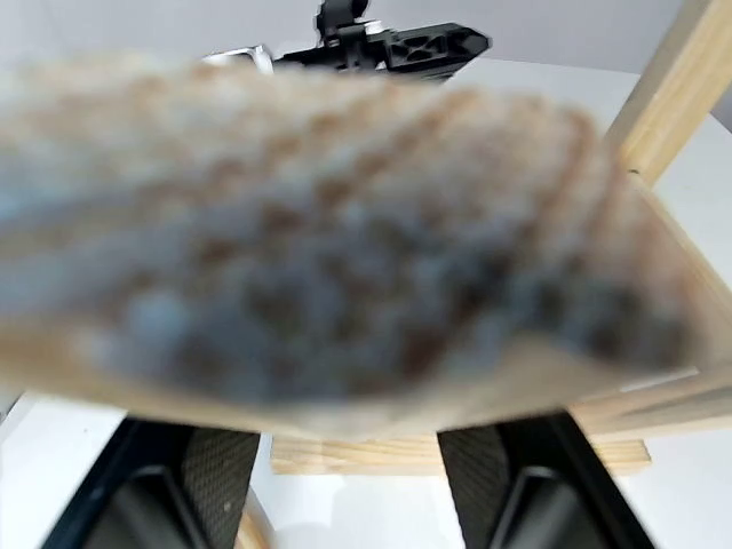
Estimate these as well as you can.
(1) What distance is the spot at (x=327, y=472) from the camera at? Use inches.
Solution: The camera is 8.4 inches from the spot at (x=327, y=472).
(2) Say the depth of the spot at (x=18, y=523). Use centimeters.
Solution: Depth: 19.5 centimeters.
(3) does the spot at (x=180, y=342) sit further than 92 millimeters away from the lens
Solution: No
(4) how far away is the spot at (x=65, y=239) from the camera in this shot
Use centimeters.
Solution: Depth: 7.9 centimeters.
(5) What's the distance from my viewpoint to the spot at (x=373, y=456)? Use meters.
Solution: 0.216 meters, roughly.
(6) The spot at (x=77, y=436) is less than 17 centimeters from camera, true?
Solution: No
